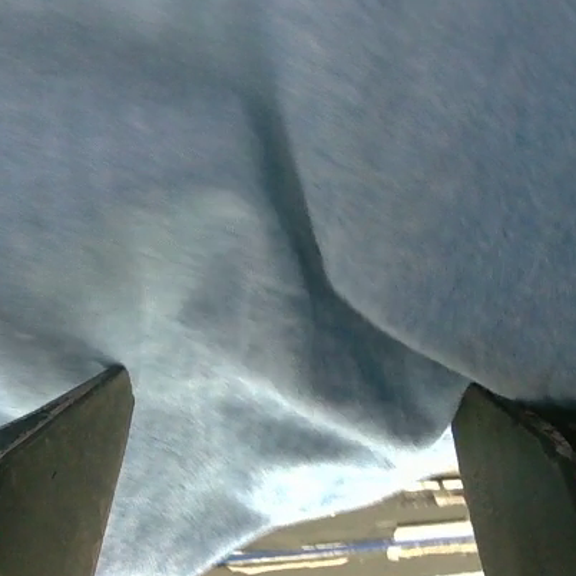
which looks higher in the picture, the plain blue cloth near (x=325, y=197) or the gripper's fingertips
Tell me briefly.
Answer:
The plain blue cloth near (x=325, y=197) is higher in the picture.
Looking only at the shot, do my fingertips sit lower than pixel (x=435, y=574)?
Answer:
No.
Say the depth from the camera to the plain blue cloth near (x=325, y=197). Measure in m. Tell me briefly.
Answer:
0.121 m.
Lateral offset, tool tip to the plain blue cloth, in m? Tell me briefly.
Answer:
Maybe 0.009 m to the right.
